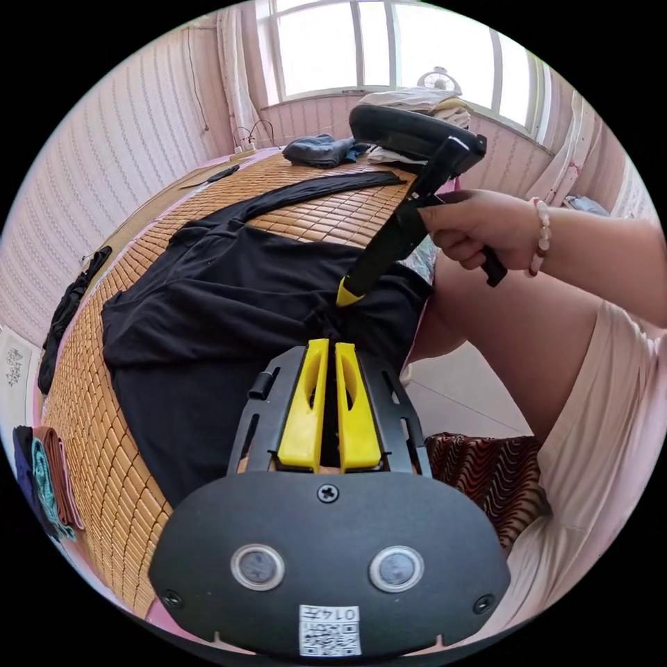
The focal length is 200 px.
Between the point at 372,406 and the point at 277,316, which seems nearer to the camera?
the point at 372,406

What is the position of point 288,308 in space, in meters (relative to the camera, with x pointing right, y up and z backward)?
(-0.052, 0.035, -0.213)

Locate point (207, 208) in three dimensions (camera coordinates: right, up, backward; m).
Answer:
(-0.385, 0.393, -0.432)

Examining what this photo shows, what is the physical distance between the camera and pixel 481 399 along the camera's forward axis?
64.5 centimetres

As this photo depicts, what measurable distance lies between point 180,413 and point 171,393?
1.17 inches

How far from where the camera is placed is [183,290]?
0.22 meters

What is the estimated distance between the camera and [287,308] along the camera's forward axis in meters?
0.21

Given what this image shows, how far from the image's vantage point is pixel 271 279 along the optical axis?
0.23 metres

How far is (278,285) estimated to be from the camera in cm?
23.1

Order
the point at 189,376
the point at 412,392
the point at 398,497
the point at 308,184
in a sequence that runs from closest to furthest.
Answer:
1. the point at 398,497
2. the point at 189,376
3. the point at 308,184
4. the point at 412,392

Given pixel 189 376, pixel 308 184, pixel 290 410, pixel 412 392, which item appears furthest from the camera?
pixel 412 392

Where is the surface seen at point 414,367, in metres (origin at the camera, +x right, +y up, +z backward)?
(0.316, -0.114, -0.735)

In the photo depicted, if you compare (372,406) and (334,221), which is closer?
(372,406)

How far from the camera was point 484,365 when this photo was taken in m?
0.71

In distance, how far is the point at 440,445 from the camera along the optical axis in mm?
422

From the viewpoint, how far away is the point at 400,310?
0.22 metres

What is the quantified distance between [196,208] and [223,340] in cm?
61.1

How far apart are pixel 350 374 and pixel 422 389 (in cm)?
69.4

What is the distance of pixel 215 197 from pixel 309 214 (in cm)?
44.6

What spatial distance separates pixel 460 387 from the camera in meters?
0.68

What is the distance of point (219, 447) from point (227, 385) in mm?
66

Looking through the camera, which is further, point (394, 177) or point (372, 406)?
point (394, 177)

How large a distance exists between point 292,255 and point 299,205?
0.20 m
